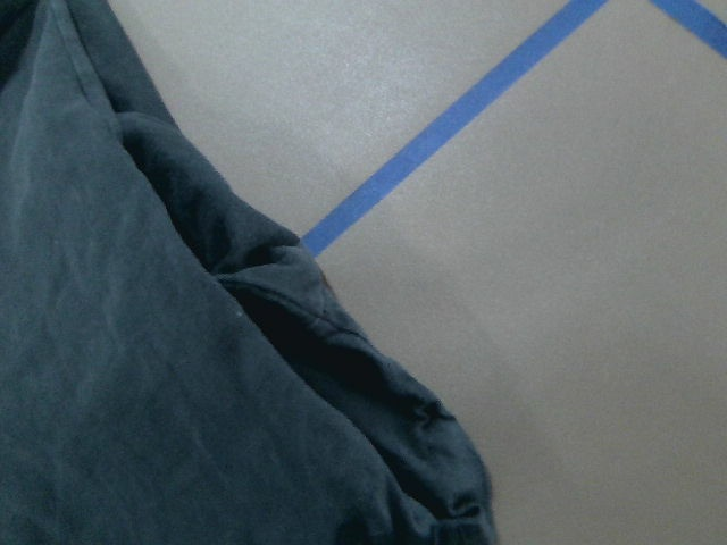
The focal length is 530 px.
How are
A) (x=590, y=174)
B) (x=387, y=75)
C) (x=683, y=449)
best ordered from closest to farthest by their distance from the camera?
(x=683, y=449)
(x=590, y=174)
(x=387, y=75)

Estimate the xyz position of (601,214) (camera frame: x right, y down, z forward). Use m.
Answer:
(0.081, -0.019, 0.179)

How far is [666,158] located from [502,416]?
103 millimetres

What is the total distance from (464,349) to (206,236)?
0.104 meters

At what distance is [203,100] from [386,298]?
0.397ft

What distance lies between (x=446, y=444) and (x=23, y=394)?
162 mm

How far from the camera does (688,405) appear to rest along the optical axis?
162 mm

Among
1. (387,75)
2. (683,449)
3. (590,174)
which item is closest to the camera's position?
(683,449)

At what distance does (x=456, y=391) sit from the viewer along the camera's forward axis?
17.9 cm

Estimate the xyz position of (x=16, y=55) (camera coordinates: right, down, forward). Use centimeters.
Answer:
(-16.1, -10.0, 24.1)

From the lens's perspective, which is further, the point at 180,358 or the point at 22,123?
the point at 22,123

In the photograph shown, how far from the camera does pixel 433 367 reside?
0.182 m

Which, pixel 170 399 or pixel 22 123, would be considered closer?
pixel 170 399

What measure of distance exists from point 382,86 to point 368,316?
0.302ft

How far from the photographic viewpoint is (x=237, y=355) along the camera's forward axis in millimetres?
185

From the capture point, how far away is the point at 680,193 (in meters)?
0.174

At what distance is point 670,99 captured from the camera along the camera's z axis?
0.181 m

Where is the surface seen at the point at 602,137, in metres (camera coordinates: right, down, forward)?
(0.083, -0.047, 0.184)

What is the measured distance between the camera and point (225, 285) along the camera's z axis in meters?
0.189

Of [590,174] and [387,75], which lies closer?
[590,174]

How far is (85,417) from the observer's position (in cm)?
19.4

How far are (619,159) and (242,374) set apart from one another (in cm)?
15.1

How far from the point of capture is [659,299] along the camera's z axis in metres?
0.170
